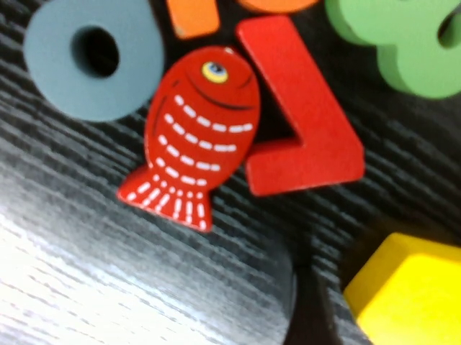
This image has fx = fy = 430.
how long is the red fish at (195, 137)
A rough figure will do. Approximately 0.04 metres
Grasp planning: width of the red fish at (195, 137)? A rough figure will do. Approximately 0.02 metres
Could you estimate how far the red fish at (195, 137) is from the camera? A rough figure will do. Approximately 0.09 metres
